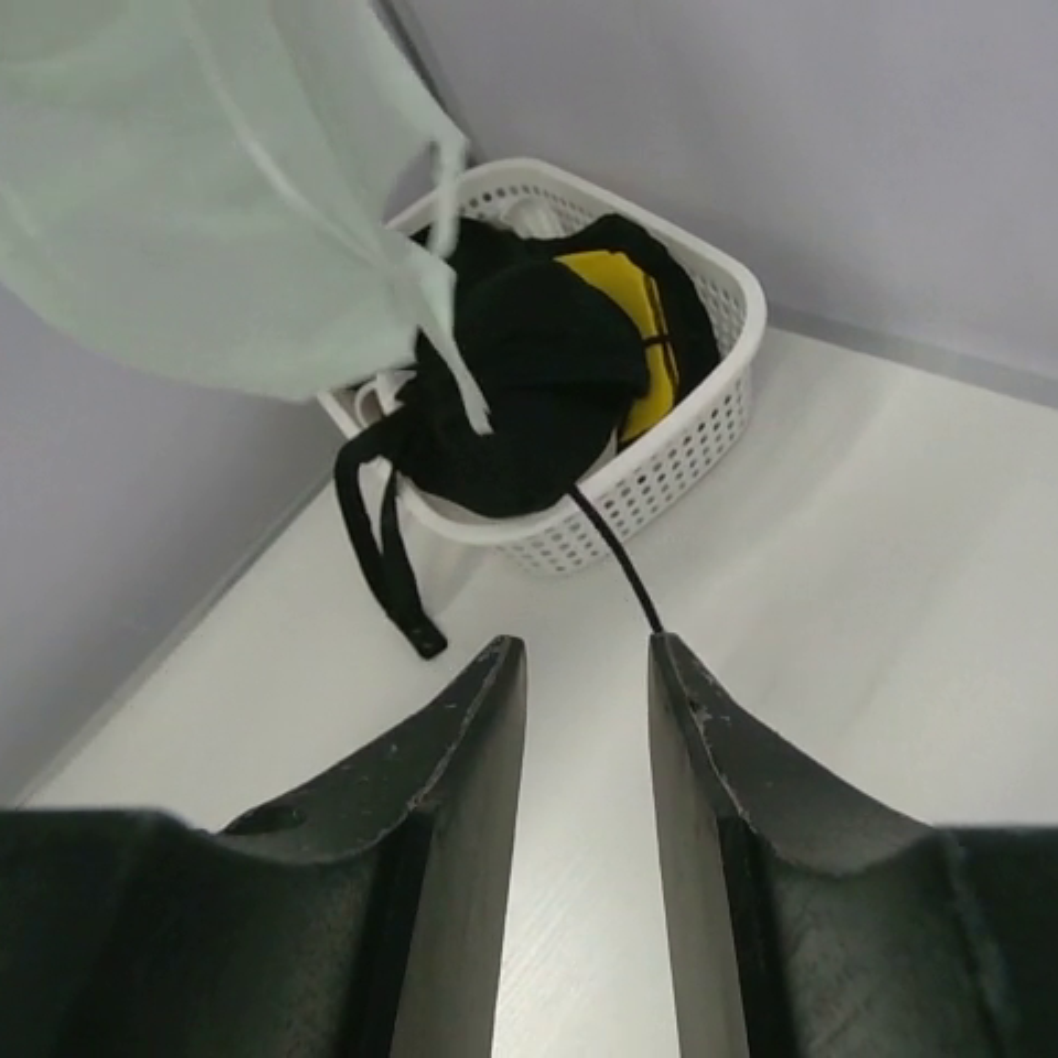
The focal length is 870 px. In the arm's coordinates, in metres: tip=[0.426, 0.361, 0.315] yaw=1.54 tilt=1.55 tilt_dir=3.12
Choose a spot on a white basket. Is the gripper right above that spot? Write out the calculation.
White basket: at (554, 541)
Where the gripper would land: (814, 992)
Gap right in the picture ≈ -0.101 m
Gap up in the picture ≈ 0.223 m
Picture right, in the arm's axes = (cos(yaw), sin(yaw)) = (cos(1.54), sin(1.54)) = (0.031, 1.000)
Picture up, in the arm's axes = (-sin(yaw), cos(yaw)) = (-1.000, 0.031)
Move = gap right × picture right + gap up × picture up = -0.101 × (0.031, 1.000) + 0.223 × (-1.000, 0.031) = (-0.226, -0.094) m
New position = tip + move = (0.426, 0.361) + (-0.226, -0.094) = (0.200, 0.267) m
Distance to move = √((-0.226)² + (-0.094)²) = 0.245 m
Lined up (within 0.02 m)? 0.245 ≥ 0.02, so no
